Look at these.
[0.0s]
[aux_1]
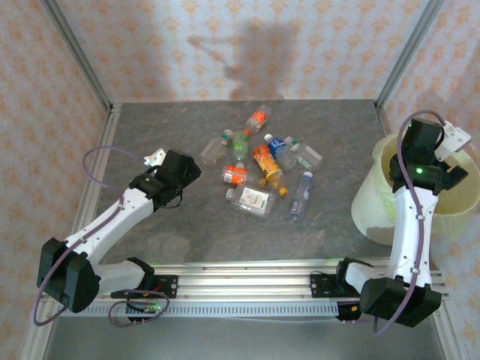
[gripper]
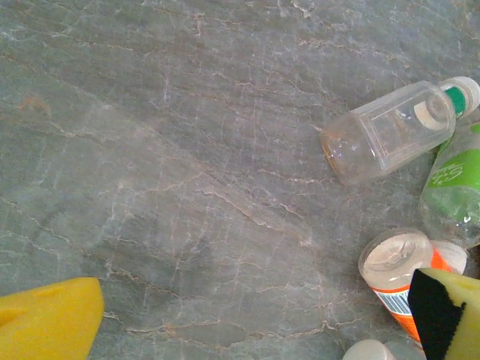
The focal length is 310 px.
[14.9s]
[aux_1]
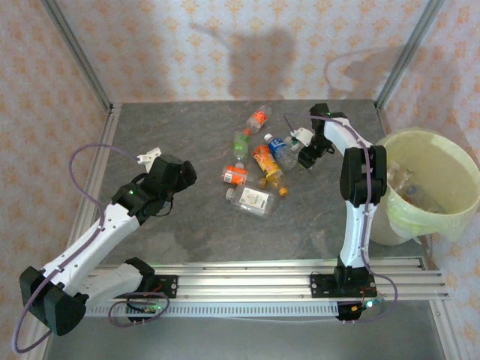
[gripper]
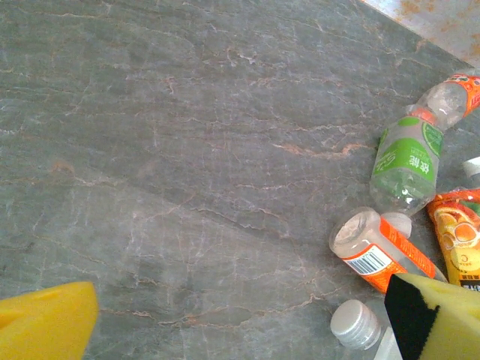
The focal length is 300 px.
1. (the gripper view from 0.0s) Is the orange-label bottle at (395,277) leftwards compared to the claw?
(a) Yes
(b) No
b
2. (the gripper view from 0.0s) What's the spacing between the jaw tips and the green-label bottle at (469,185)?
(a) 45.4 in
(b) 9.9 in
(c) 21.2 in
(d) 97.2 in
b
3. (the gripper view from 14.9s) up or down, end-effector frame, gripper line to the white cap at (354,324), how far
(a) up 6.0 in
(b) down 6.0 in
b
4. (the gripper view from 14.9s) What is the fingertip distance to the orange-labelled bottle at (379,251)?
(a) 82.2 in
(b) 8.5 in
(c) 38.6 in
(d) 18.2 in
b
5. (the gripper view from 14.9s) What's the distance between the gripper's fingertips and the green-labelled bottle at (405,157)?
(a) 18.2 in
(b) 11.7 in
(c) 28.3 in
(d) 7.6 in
b
